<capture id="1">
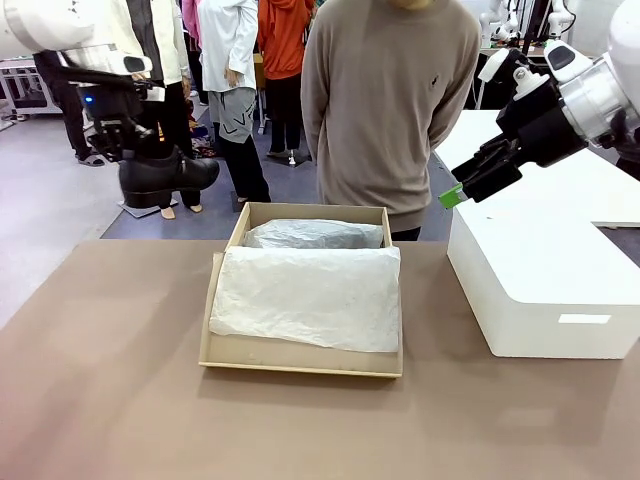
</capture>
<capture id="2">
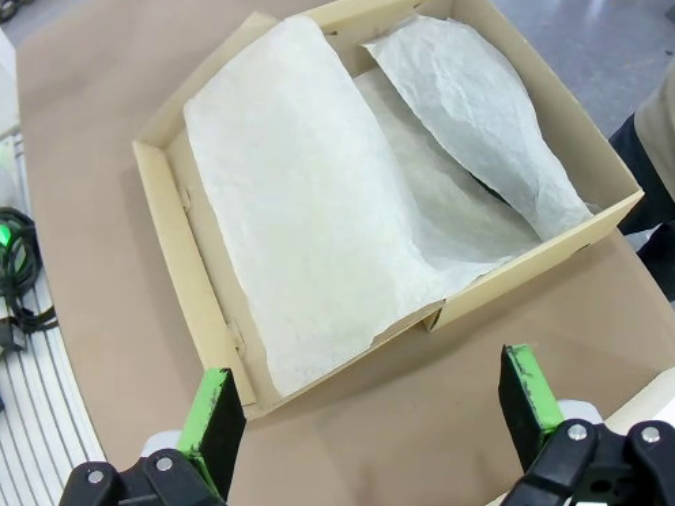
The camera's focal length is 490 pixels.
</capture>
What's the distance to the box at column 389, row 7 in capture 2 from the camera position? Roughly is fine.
0.50 m

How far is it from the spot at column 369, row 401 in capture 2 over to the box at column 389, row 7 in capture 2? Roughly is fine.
0.42 m

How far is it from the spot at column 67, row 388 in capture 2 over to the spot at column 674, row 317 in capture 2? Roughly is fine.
0.77 m

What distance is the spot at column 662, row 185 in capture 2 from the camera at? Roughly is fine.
0.60 m

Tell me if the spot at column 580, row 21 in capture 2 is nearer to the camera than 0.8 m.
No

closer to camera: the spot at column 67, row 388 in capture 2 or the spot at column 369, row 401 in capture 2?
The spot at column 369, row 401 in capture 2

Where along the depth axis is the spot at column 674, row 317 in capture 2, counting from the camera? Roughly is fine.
0.44 m

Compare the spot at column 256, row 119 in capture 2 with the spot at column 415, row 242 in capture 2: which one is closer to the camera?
The spot at column 415, row 242 in capture 2

